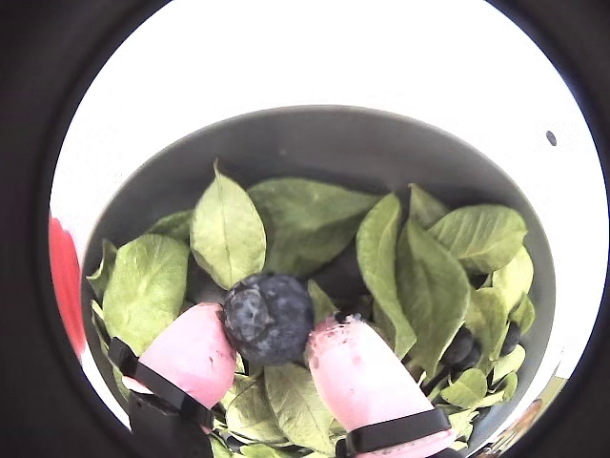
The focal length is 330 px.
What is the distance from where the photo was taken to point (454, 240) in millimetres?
118
